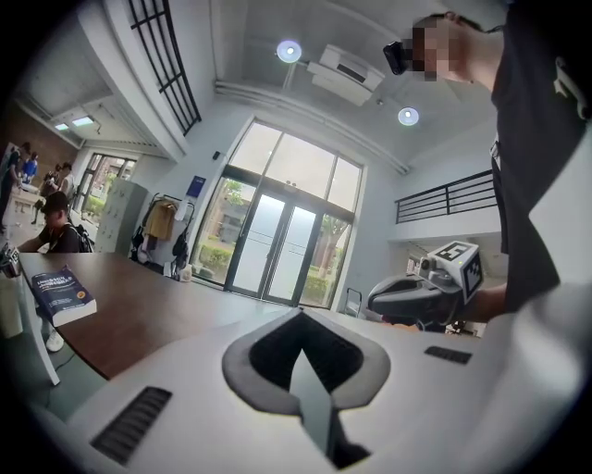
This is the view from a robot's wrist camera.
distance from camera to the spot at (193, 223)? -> ~2520 mm
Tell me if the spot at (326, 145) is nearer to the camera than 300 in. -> Yes
